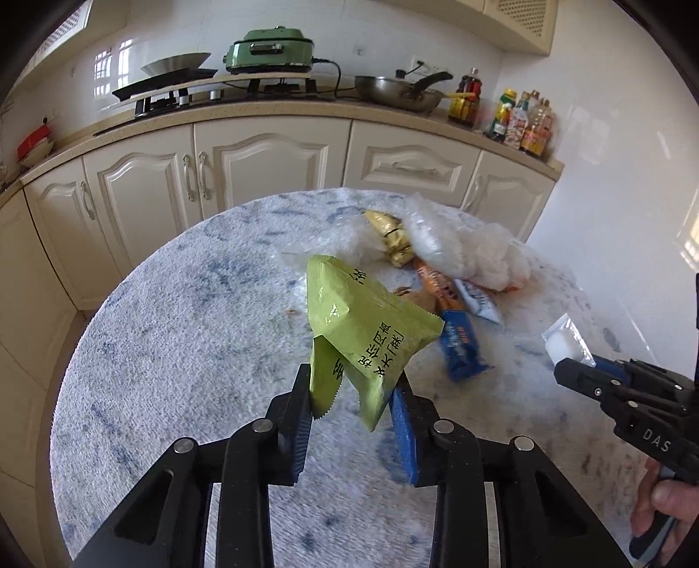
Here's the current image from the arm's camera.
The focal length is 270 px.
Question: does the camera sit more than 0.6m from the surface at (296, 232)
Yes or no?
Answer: No

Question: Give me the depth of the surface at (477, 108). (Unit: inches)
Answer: 34.0in or so.

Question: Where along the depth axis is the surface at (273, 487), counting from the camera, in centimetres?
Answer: Looks like 11.1cm.

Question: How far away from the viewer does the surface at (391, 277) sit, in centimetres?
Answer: Roughly 23.4cm from the viewpoint.

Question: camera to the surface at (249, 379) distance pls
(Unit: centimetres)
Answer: The camera is 15.1cm from the surface at (249, 379).

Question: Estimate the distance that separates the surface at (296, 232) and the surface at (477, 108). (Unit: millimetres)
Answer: Somewhere around 1151mm.

